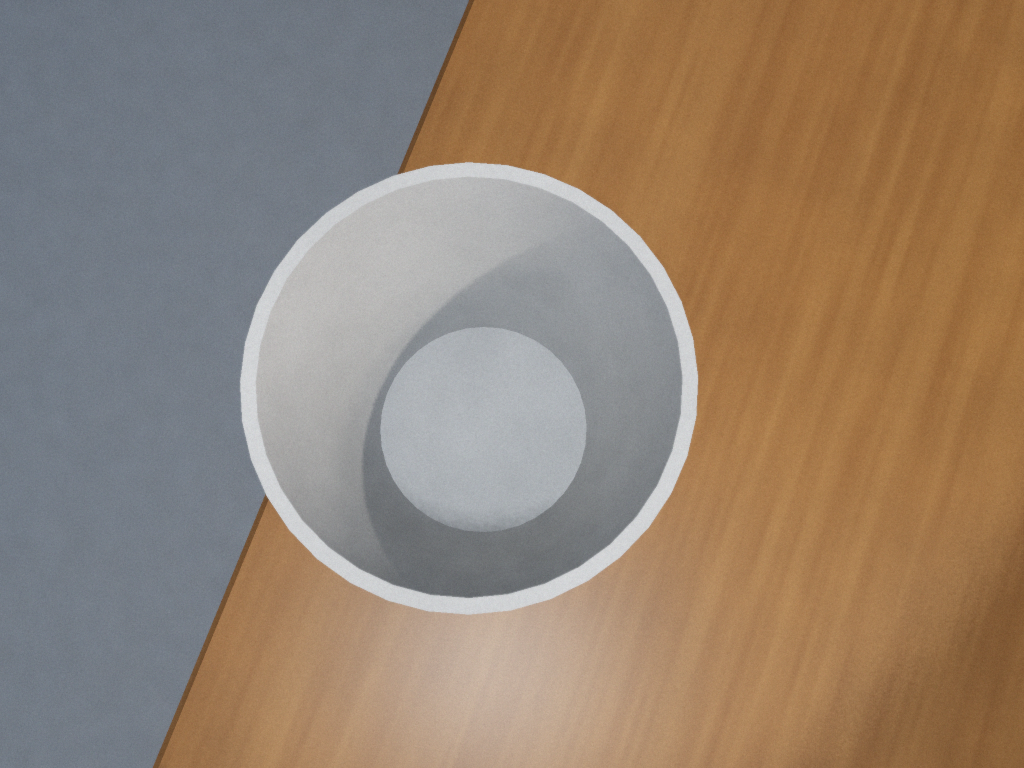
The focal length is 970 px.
How much is the width of the cup at (469,388)?
A. 9 in
B. 3 in
C. 6 in
-> B
